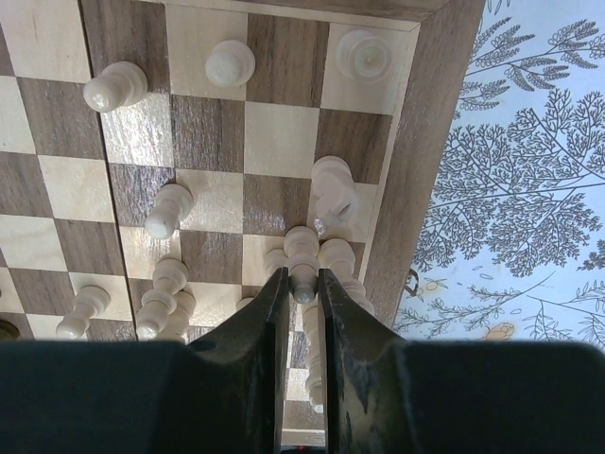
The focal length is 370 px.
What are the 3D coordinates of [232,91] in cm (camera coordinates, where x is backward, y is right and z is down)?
(-14.4, -2.9, -5.5)

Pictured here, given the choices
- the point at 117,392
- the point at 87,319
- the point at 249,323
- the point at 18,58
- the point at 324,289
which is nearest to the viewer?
the point at 117,392

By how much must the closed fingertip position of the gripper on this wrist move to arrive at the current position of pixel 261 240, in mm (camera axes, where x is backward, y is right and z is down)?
(-30, -20, -15)

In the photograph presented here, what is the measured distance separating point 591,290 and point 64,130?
0.30 metres

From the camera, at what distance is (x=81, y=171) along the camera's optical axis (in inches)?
6.27

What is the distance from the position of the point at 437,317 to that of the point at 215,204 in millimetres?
160

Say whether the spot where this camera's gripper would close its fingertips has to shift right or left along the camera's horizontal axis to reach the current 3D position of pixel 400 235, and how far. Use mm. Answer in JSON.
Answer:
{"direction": "right", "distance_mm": 47}

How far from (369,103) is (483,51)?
6.2 cm

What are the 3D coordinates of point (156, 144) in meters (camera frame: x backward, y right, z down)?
(-0.154, -0.063, -0.036)

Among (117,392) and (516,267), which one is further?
(516,267)

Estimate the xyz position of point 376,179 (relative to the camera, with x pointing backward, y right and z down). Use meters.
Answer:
(-0.165, 0.031, -0.023)

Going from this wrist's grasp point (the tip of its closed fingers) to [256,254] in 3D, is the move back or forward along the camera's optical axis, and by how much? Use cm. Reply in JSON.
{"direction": "forward", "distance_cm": 3.4}

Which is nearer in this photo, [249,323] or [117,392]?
[117,392]

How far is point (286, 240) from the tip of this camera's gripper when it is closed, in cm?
2.9

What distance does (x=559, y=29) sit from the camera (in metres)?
0.16

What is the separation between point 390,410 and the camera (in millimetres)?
36

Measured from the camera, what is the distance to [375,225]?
176mm

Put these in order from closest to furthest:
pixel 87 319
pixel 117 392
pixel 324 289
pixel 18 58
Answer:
1. pixel 117 392
2. pixel 324 289
3. pixel 18 58
4. pixel 87 319

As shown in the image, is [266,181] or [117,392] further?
[266,181]

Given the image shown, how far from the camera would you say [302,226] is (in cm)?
17.5

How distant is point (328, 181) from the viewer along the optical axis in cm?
14.1

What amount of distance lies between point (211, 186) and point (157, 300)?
55mm

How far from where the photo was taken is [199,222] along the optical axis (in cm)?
17.3

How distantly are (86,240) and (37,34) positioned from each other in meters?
0.09

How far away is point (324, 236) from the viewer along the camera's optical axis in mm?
179

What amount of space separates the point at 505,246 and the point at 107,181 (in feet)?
0.69

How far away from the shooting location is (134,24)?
13.2 centimetres
